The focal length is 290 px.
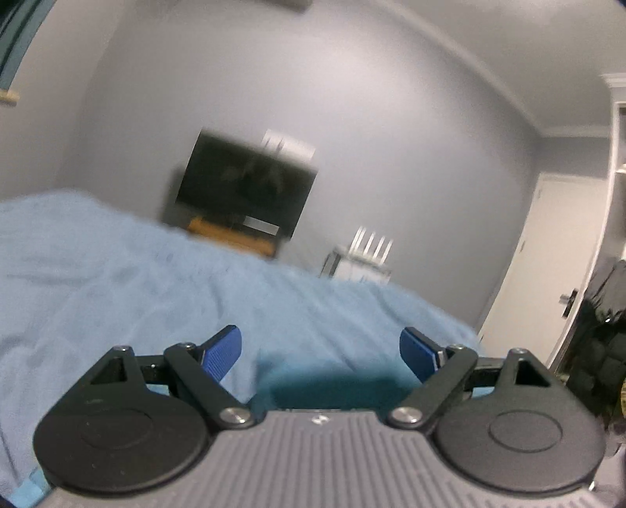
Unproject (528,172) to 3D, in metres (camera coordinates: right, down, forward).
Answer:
(2.227, -0.948, 2.310)

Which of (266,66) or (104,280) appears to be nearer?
(104,280)

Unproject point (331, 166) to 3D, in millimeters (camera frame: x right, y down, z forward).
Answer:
(110, -669, 1929)

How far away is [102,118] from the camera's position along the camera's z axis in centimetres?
143.2

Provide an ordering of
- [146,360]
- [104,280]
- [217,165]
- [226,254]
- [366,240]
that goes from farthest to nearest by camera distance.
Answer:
[366,240]
[217,165]
[226,254]
[104,280]
[146,360]

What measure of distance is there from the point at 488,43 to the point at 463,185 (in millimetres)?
1373

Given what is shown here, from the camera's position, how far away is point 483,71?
77.28 inches

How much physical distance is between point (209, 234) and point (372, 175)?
3.934 feet

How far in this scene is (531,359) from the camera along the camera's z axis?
7.7 centimetres

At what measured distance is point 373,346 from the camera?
697mm

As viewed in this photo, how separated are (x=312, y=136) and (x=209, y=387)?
78.32 inches

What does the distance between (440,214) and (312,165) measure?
1.112m

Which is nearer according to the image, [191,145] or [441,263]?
[191,145]

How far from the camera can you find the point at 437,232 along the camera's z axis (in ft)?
7.269

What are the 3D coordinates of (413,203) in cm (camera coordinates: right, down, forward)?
(76.1, -46.3, 211.9)

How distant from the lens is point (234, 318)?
0.569m

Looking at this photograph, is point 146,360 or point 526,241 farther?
point 526,241

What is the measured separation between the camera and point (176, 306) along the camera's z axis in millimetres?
509

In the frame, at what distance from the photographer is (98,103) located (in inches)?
54.64

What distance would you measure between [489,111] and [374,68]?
1.209 metres

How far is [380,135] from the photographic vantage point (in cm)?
194.3

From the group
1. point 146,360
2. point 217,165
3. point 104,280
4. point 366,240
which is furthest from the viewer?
point 366,240

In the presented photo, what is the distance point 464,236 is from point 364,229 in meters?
0.953
